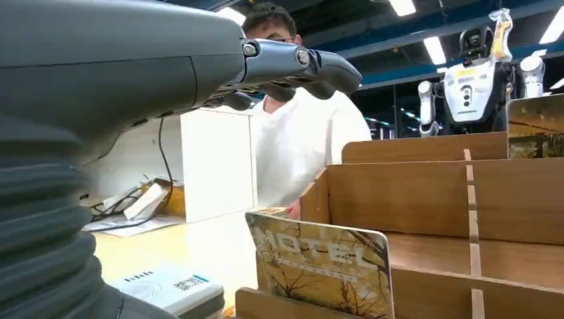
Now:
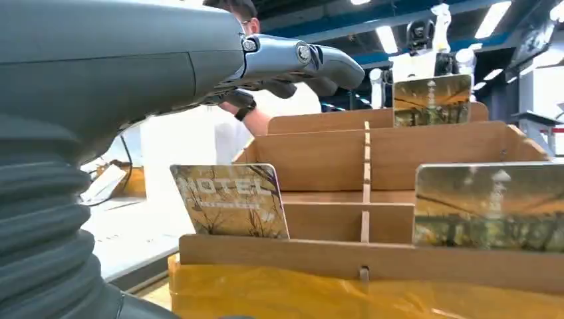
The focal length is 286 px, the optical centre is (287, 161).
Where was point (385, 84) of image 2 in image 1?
[435, 97]
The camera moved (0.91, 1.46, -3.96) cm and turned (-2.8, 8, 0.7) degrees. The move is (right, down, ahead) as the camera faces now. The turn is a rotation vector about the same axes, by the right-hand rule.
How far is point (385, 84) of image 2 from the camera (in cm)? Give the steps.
In image 1: (435, 97)
Lens distortion: small
With the camera's turn undone = (435, 97) rotated by (2.8, -8, -0.7) degrees = (388, 85)
Disparity in x = 388 − 385 = 3 px, too small to triangulate
Estimated depth ≈ 159.6 cm
